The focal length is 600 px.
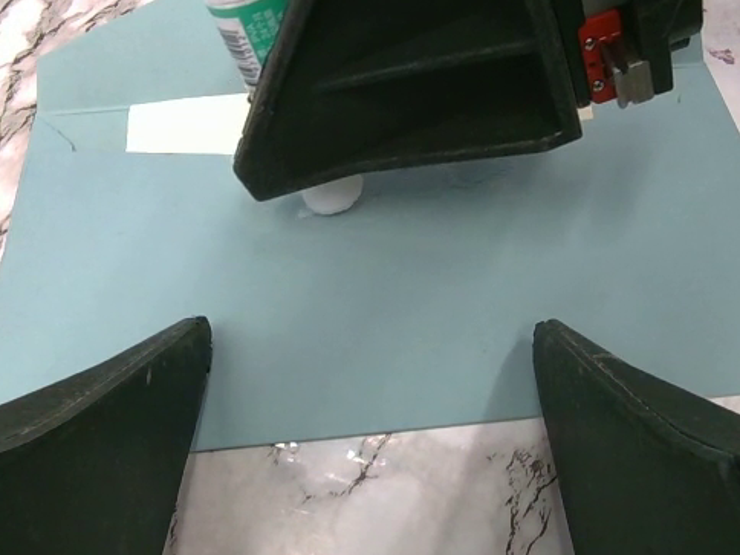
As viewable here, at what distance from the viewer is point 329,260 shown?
0.166 metres

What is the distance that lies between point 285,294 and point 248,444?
40 mm

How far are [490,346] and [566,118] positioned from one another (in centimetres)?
6.3

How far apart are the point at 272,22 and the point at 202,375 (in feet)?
0.271

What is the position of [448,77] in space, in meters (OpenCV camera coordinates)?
(0.016, -0.042, 0.122)

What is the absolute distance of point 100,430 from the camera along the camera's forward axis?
97 mm

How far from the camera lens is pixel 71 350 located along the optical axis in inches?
6.18

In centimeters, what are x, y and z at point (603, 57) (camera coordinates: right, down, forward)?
(4.4, -4.1, 10.9)

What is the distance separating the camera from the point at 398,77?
0.118 meters

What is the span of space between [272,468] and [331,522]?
1.8 cm

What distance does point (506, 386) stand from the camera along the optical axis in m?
0.149

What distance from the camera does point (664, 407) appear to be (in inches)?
3.43

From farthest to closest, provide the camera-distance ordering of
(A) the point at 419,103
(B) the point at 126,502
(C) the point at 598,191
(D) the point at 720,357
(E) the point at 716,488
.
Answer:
(C) the point at 598,191
(D) the point at 720,357
(A) the point at 419,103
(B) the point at 126,502
(E) the point at 716,488

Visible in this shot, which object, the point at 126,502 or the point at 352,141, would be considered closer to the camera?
the point at 126,502

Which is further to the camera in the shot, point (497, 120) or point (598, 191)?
point (598, 191)

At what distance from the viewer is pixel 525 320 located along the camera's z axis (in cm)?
15.6

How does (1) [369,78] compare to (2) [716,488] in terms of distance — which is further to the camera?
(1) [369,78]

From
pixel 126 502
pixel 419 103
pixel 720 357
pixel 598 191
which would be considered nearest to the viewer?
pixel 126 502

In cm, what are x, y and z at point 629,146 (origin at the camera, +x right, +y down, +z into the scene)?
(8.0, -4.1, 18.0)

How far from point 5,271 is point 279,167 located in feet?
0.284

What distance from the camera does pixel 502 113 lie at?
12.4cm

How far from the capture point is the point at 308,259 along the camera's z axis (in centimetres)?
16.6

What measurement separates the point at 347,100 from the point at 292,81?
0.48 inches
